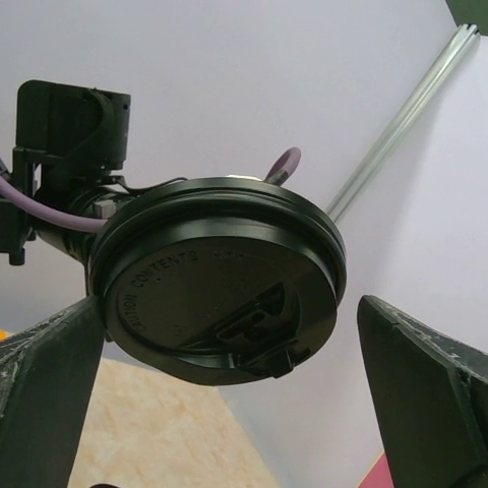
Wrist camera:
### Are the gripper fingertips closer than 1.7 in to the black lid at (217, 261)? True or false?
True

